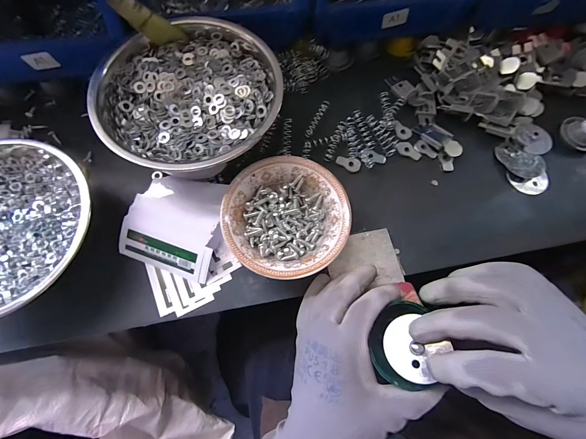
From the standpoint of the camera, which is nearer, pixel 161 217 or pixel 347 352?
pixel 347 352

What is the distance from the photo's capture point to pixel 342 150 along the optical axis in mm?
341

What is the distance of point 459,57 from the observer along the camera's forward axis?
0.364 meters

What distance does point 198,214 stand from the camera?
0.946 feet

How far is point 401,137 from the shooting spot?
35.3 cm

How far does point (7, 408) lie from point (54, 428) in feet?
0.184

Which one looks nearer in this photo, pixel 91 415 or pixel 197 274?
pixel 197 274

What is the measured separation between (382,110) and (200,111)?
0.222 meters

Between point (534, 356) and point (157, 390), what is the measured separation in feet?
1.493

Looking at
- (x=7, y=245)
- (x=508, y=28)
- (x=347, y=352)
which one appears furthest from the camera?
(x=508, y=28)

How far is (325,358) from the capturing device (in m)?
0.220

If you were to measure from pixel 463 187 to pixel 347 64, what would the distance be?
0.714ft

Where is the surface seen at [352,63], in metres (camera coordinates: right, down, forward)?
(0.081, -0.212, 0.385)

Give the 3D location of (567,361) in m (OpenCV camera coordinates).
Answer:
(0.148, 0.077, 0.157)

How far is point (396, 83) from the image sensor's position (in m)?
0.376

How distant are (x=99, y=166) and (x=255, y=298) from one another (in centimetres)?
23.8

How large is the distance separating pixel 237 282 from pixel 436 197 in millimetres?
244

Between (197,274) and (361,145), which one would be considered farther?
(361,145)

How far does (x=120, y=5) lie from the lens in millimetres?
262

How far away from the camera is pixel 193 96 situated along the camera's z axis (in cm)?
29.0

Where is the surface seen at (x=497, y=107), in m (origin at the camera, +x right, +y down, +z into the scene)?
(0.252, -0.139, 0.355)

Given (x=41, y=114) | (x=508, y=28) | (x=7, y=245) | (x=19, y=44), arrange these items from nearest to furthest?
(x=7, y=245), (x=19, y=44), (x=41, y=114), (x=508, y=28)

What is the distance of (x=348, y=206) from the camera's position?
27.6 centimetres
